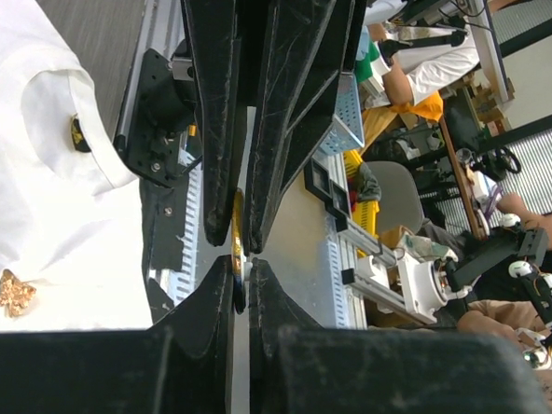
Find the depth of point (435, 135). 3476 mm
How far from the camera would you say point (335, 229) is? 849 mm
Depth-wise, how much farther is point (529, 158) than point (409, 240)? 2564 mm
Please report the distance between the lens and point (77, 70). 427 mm
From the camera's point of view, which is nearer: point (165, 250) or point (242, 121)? point (242, 121)
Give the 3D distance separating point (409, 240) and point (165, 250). 1024 mm
